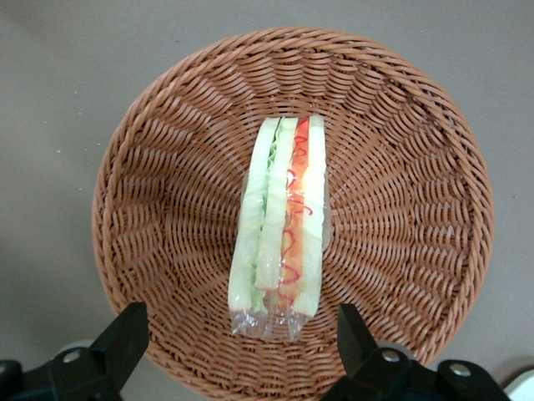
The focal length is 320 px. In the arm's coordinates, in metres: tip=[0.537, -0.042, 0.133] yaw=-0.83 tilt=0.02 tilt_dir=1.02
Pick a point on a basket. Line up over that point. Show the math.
Basket: pixel (406, 255)
Spot straight below the gripper: (245, 308)
Offset right in the image: about 0.132 m
Offset up in the image: about -0.010 m (as if seen from straight overhead; perspective puts the point's pixel above the landing spot)
Image right, in the arm's axes = (cos(yaw), sin(yaw)) = (cos(-0.83), sin(-0.83)) = (0.675, -0.738)
Image up, in the arm's axes = (-sin(yaw), cos(yaw)) = (0.738, 0.675)
Move = offset right * image right + offset up * image up = 0.132 * (0.675, -0.738) + (-0.010) * (0.738, 0.675) = (0.082, -0.104) m
Target = tip + move = (0.537, -0.042) + (0.082, -0.104) = (0.619, -0.146) m
Distance to move = sqrt(0.082^2 + (-0.104)^2) = 0.132 m
Lined up to begin with (within 0.02 m)? 0.132 >= 0.02, so no
